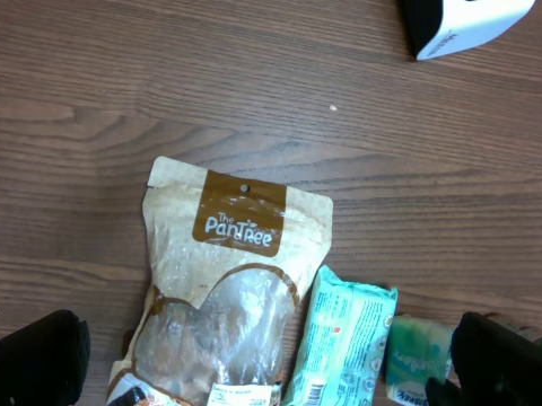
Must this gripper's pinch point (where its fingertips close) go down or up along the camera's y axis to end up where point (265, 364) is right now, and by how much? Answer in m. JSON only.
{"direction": "down", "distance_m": 0.095}

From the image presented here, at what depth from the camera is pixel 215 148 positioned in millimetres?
309

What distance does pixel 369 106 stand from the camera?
33.8cm

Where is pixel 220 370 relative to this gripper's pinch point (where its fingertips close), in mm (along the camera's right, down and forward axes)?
(-34, 94, 182)

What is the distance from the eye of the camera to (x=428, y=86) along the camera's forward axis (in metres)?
0.350

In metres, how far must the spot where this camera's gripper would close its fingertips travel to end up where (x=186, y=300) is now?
0.188

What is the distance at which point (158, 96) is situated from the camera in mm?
300

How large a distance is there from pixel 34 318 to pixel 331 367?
0.798ft

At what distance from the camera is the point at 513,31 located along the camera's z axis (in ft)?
1.212

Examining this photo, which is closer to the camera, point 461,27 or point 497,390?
point 497,390

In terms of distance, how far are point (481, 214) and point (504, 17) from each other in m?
0.174

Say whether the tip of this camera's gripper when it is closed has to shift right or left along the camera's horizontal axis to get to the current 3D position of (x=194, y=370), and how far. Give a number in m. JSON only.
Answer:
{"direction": "left", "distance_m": 0.054}

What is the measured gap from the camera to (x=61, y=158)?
285 mm

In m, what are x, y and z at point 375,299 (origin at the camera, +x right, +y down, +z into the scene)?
(0.087, 0.081, 0.309)

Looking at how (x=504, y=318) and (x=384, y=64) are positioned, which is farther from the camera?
(x=504, y=318)

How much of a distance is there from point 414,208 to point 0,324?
36.4cm

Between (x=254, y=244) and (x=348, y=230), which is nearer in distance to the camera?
(x=254, y=244)

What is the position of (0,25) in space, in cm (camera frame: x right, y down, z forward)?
(-21.0, -13.8, 27.6)

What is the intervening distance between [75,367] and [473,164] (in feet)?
1.228

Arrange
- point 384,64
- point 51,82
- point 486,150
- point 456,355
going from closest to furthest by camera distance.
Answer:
point 456,355, point 51,82, point 384,64, point 486,150

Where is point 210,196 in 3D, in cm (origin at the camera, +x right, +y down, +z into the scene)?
(-4.9, -0.5, 29.3)

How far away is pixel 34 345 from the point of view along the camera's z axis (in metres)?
0.074

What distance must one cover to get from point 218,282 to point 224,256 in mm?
20

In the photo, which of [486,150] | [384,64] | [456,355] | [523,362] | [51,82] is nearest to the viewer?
[523,362]

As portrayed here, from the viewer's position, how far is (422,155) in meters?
0.349

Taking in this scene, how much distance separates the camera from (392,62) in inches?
13.49

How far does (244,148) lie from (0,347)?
258 millimetres
